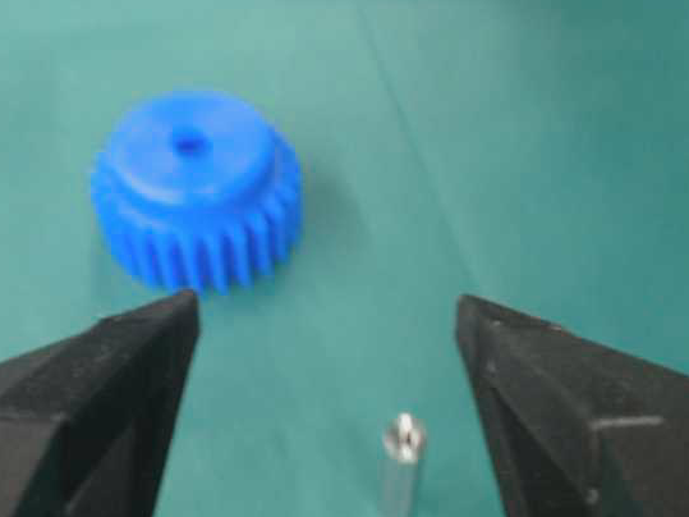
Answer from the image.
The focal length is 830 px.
How far does the gear at (197, 190) sit from the shaft at (400, 469)?
0.126m
Hey, which is nearer the camera, the shaft at (400, 469) or the gear at (197, 190)?
the shaft
Looking at this photo, what's the depth of the point at (3, 461)?
0.085m
Of the point at (670, 124) and the point at (311, 430), which is a longer way from the camera?
the point at (670, 124)
